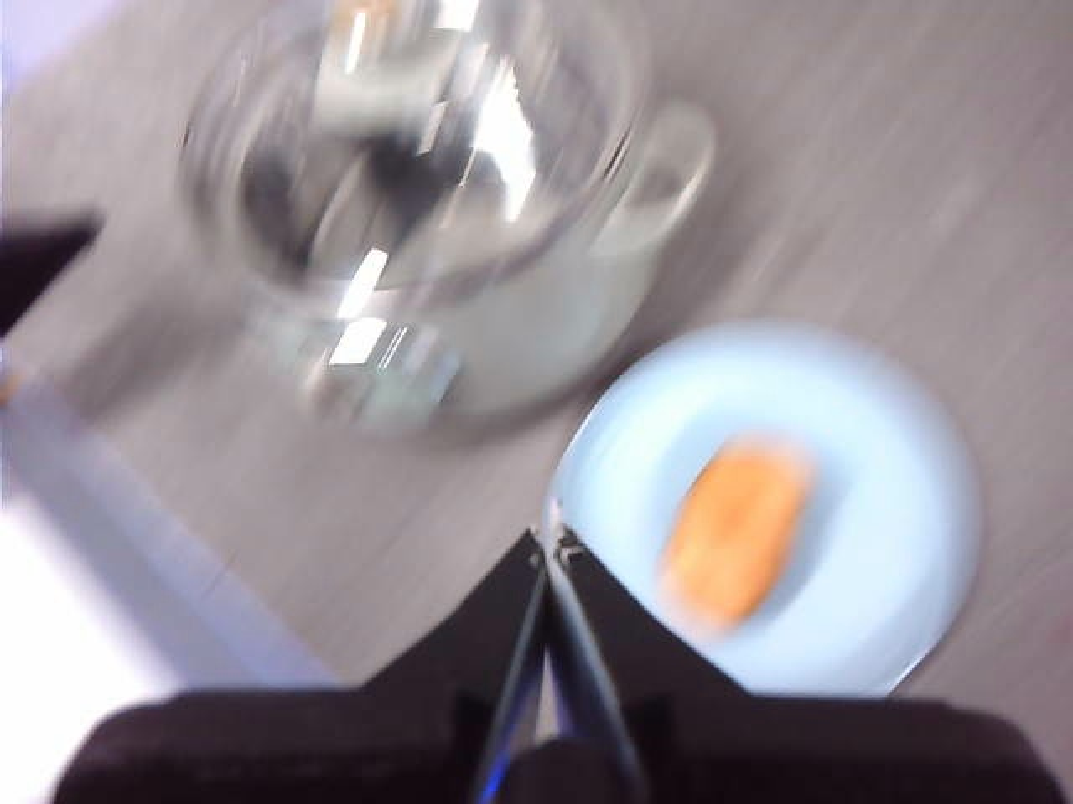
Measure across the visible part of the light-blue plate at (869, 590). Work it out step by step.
True size ≈ 20.0 cm
Opposite edges: (627, 371), (946, 630)
Apparent size = sqrt((946 - 627)^2 + (630 - 371)^2) = 411 px
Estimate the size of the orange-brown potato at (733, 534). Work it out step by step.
True size ≈ 9.0 cm
Opposite edges: (703, 618), (767, 442)
Apparent size = sqrt((767 - 703)^2 + (618 - 442)^2) = 187 px
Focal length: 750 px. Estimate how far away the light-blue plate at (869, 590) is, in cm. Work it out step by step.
Depth = focal length * true size / apparent size = 750 * 20.0 / 411 = 36.5 cm
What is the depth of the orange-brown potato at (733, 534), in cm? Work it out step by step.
Depth = focal length * true size / apparent size = 750 * 9.0 / 187 = 36.1 cm
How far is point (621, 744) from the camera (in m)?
0.074
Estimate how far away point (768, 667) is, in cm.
36.5
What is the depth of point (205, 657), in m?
0.421
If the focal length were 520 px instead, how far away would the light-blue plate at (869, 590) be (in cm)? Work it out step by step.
Depth = focal length * true size / apparent size = 520 * 20.0 / 411 = 25.3 cm
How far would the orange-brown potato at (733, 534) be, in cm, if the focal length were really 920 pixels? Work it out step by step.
Depth = focal length * true size / apparent size = 920 * 9.0 / 187 = 44.3 cm
